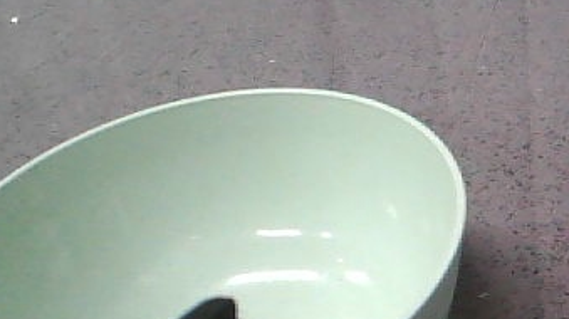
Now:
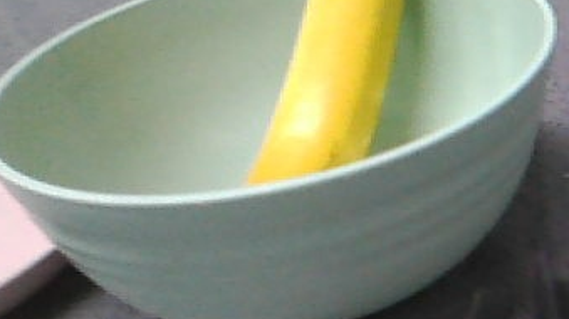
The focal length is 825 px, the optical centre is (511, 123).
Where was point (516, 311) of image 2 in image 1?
on the gripper
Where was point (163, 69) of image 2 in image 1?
[76, 219]
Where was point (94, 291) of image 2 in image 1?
out of view
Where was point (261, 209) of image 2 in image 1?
out of view
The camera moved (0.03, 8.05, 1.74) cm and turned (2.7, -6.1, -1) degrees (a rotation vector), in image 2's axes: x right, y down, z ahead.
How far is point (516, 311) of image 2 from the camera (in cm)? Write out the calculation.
Same point in image 1: it moves with the camera, so can't triangulate
Depth by eye ≈ 10.7 cm
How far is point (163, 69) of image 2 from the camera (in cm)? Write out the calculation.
Same point in image 1: (76, 219)
Lens distortion: small
Corrected for the turn = (76, 219) rotated by (-2.7, 6.1, 1) degrees = (179, 247)
Parallax in y = 247 - 69 = 178 px
Pixels from centre = 247 - 123 = 124 px
Depth = (focal length * move down - pixels from centre * move ahead) / parallax = (825 * 8.05 - 124 * 1.74) / 178 = (6641.25 - 215.76) / 178 = 6425.49 / 178 = 36.1 cm
